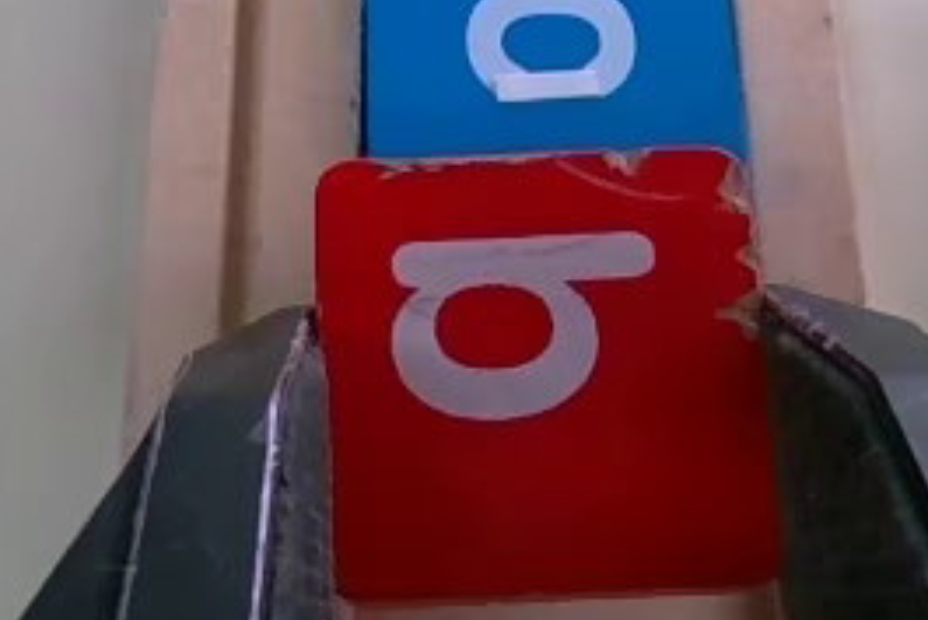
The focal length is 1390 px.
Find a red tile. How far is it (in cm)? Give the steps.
Position in the image: (551, 429)
Endpoints: (534, 160), (556, 594)
Size in the image = sqrt((556 - 534)^2 + (594 - 160)^2) = 435 px
True size: about 3.1 cm
Depth = focal length * true size / size in the image = 1390 * 3.1 / 435 = 9.9 cm
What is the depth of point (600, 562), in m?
0.092
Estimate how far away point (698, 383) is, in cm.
9.5
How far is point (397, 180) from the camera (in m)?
0.102
